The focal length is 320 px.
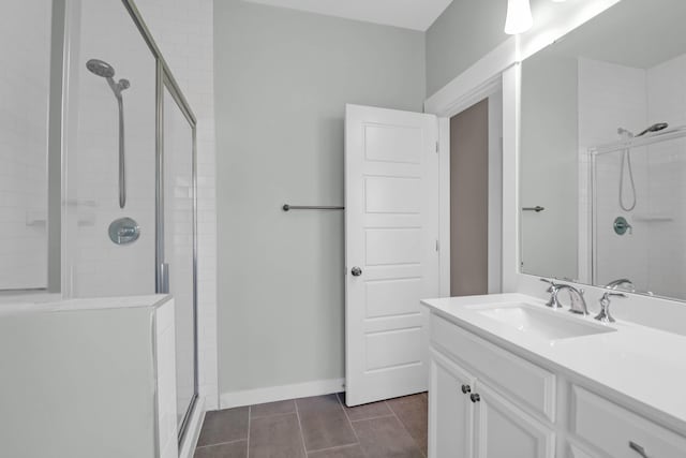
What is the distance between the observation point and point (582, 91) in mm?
1315

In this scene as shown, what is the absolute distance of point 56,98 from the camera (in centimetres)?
73

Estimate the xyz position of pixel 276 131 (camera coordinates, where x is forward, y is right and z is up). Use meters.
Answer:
(2.24, -0.47, 0.68)

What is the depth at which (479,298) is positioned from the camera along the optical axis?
1.46m

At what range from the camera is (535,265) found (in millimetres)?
1524

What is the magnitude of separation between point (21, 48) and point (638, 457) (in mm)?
1515

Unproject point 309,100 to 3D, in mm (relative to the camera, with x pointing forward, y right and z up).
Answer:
(2295, -243, 925)

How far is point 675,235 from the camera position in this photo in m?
1.02

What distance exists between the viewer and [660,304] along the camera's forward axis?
1.03m

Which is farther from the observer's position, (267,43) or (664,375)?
(267,43)

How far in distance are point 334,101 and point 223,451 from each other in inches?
90.6

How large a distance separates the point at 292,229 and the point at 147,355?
154 centimetres

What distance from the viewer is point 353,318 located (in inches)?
84.5

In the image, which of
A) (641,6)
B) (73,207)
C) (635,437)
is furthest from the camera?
(641,6)

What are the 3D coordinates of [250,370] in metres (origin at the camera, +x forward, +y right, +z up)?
(2.19, -0.64, -0.97)

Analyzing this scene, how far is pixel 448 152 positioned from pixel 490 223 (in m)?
0.61

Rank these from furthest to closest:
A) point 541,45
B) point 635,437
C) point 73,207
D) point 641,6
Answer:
point 541,45 > point 641,6 > point 73,207 > point 635,437

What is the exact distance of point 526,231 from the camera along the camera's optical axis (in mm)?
1580

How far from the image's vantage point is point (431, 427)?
1.38 metres

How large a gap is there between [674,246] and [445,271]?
1.44 m

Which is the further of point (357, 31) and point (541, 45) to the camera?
point (357, 31)

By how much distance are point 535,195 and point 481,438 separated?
108 cm

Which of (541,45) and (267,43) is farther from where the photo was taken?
(267,43)
